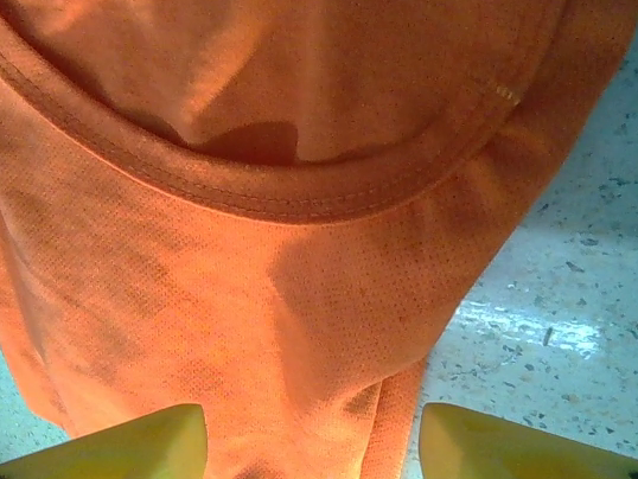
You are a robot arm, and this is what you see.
Prompt: Pixel (352,200) from pixel (402,34), distance in centimeters? Don't use digits.
Response: four centimetres

Prompt: From the camera, how far is pixel (627,110) in centimeters? Don't use digits.
Response: ten centimetres

Prompt: Looking at this photo, what's the depth of pixel (297,346) in centimeters? Don't use digits.
Response: fourteen centimetres

